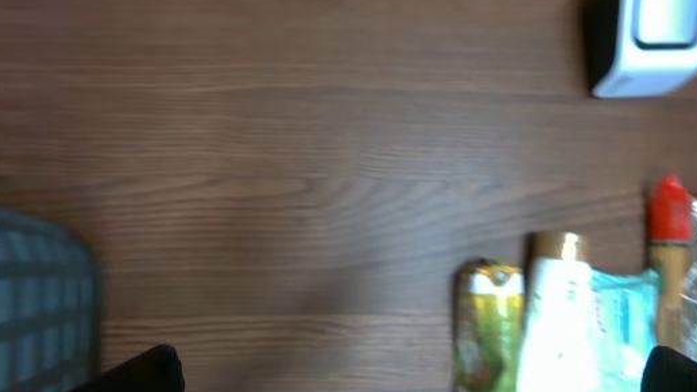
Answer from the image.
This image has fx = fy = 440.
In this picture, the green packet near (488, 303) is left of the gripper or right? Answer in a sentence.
The side of the gripper that the green packet near (488, 303) is on is the right.
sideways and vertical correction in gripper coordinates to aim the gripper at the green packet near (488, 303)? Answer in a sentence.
To line the gripper up with the green packet near (488, 303) in its own frame, it should move 0.070 m right and 0.154 m down.
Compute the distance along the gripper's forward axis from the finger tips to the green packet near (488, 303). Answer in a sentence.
Depth-wise, along the approach, the green packet near (488, 303) lies in front of the fingers by 0.224 m.
